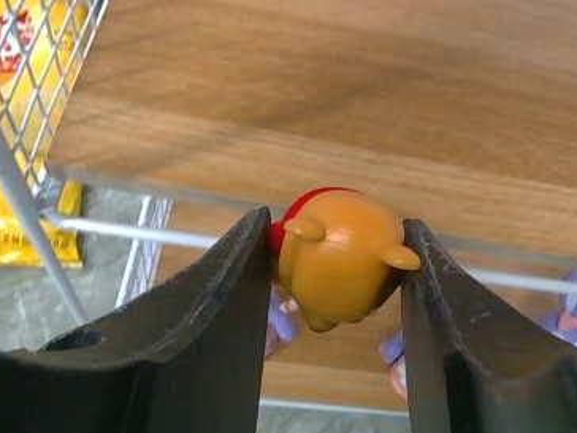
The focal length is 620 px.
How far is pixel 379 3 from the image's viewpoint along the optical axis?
196 millimetres

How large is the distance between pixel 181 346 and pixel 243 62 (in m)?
0.119

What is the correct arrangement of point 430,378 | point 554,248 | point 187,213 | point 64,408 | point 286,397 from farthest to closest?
point 187,213
point 286,397
point 554,248
point 430,378
point 64,408

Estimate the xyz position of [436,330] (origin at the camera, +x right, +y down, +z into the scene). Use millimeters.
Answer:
(20, 15, 84)

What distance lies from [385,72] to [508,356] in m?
0.130

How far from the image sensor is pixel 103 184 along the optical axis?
169mm

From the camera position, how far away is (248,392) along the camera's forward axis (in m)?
0.114

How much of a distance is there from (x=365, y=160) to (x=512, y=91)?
0.189 feet

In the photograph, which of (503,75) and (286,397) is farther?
(286,397)

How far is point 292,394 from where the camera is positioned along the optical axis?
14.98 inches

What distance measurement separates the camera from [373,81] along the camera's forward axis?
18.3 centimetres

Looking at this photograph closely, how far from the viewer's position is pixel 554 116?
18.6 centimetres

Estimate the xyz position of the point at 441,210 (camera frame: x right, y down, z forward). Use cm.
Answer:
(4.2, -0.2, 16.8)

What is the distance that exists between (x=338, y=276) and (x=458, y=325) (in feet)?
0.134

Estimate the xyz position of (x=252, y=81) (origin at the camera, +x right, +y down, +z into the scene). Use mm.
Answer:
(-10, -39, 178)

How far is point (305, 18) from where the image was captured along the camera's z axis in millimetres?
190

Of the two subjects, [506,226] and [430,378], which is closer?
[430,378]

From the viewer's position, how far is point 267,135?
17.2cm

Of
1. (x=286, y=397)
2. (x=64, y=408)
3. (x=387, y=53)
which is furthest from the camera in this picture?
(x=286, y=397)

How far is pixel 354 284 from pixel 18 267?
333mm

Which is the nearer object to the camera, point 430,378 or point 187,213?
point 430,378

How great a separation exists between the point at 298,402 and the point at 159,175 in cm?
25.3

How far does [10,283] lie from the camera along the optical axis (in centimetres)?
39.9
